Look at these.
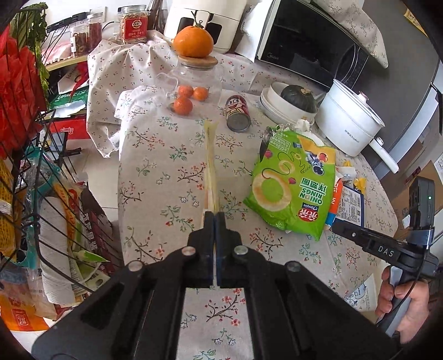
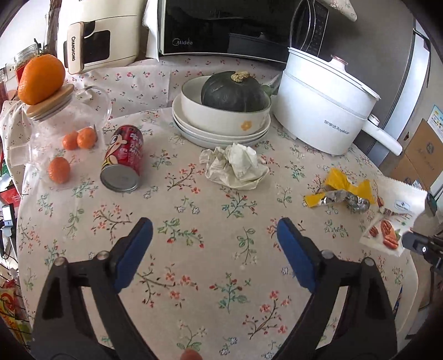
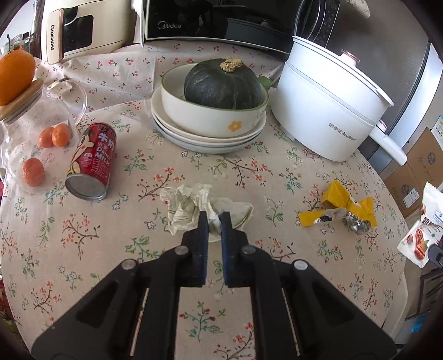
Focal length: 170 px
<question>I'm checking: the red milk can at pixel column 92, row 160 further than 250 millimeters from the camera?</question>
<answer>No</answer>
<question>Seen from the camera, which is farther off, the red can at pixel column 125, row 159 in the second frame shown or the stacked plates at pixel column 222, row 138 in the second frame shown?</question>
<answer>The stacked plates, by depth.</answer>
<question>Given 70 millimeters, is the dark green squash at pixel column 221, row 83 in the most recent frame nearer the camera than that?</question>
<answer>No</answer>
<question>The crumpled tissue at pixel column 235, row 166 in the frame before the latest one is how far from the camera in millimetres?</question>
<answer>190 millimeters or so.</answer>
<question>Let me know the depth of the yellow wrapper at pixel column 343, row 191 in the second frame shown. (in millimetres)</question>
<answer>I'd say 195 millimeters.</answer>
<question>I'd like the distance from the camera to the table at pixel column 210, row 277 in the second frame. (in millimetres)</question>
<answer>Its depth is about 147 millimeters.</answer>
